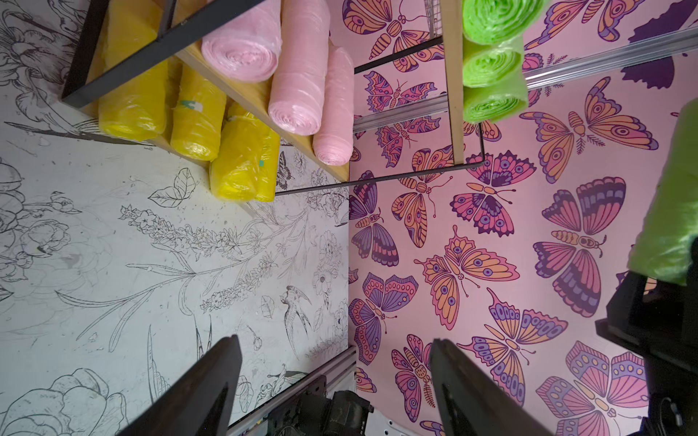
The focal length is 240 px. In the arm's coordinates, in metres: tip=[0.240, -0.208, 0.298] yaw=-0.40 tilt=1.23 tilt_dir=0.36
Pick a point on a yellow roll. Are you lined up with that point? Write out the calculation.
Yellow roll: at (200, 109)
Where the gripper would land, going straight down: (47, 311)
Error right in the image: about 0.074 m
Error up in the image: about 0.221 m
Image right, in the arm's axes = (cos(yaw), sin(yaw)) = (cos(-0.40), sin(-0.40)) = (0.921, -0.389)
Image up, in the arm's axes = (-sin(yaw), cos(yaw)) = (0.389, 0.921)
Move = error right * image right + error up * image up = 0.074 * (0.921, -0.389) + 0.221 * (0.389, 0.921) = (0.154, 0.175) m
Goal = tip + move = (0.240, -0.208) + (0.154, 0.175) = (0.394, -0.033) m
Distance to move = sqrt(0.154^2 + 0.175^2) = 0.233 m
Lined up (within 0.02 m)? 0.233 >= 0.02, so no
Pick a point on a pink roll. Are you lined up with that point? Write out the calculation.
Pink roll: at (241, 49)
Where the gripper would land, going straight down: (47, 311)
Error right in the image: about 0.005 m
Error up in the image: about 0.177 m
Image right, in the arm's axes = (cos(yaw), sin(yaw)) = (cos(-0.40), sin(-0.40)) = (0.921, -0.389)
Image up, in the arm's axes = (-sin(yaw), cos(yaw)) = (0.389, 0.921)
Move = error right * image right + error up * image up = 0.005 * (0.921, -0.389) + 0.177 * (0.389, 0.921) = (0.073, 0.161) m
Goal = tip + move = (0.240, -0.208) + (0.073, 0.161) = (0.313, -0.047) m
Distance to move = sqrt(0.073^2 + 0.161^2) = 0.177 m
Lined up (within 0.02 m)? 0.177 >= 0.02, so no
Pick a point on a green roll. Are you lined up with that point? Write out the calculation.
Green roll: at (495, 102)
Where the gripper would land, going straight down: (47, 311)
Error right in the image: about 0.171 m
Error up in the image: about 0.189 m
Image right, in the arm's axes = (cos(yaw), sin(yaw)) = (cos(-0.40), sin(-0.40)) = (0.921, -0.389)
Image up, in the arm's axes = (-sin(yaw), cos(yaw)) = (0.389, 0.921)
Move = error right * image right + error up * image up = 0.171 * (0.921, -0.389) + 0.189 * (0.389, 0.921) = (0.231, 0.108) m
Goal = tip + move = (0.240, -0.208) + (0.231, 0.108) = (0.471, -0.100) m
Distance to move = sqrt(0.231^2 + 0.108^2) = 0.255 m
Lined up (within 0.02 m)? 0.255 >= 0.02, so no
